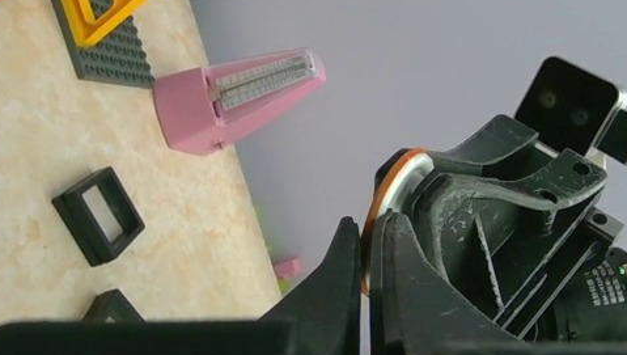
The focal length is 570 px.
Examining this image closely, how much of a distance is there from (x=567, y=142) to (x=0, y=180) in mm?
414

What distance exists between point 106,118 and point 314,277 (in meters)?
0.559

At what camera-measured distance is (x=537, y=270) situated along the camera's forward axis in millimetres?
213

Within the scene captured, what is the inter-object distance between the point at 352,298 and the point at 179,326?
0.058 meters

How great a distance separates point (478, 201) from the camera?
17.4 cm

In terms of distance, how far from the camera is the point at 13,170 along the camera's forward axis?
0.477 metres

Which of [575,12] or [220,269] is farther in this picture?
[575,12]

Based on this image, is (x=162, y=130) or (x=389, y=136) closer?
(x=162, y=130)

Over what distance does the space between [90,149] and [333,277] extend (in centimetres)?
52.0

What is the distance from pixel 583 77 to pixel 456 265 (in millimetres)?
130

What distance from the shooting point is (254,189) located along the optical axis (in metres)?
0.952

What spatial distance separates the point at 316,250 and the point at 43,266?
497 millimetres

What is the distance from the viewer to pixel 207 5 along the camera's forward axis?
990mm

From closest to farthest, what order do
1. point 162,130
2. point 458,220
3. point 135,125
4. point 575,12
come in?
point 458,220 → point 135,125 → point 162,130 → point 575,12

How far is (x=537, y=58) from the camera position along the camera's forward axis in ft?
2.704

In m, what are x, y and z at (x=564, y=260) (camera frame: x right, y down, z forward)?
(0.107, 0.035, 0.232)

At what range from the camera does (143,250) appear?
0.593m

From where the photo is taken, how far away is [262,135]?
3.126ft

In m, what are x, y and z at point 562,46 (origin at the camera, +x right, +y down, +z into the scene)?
(0.378, -0.199, 0.814)

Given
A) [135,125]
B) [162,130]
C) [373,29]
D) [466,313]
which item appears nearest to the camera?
[466,313]

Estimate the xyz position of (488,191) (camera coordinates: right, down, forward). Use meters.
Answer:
(0.056, 0.005, 0.174)

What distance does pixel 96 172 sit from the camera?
569 millimetres

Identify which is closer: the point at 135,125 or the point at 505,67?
the point at 135,125
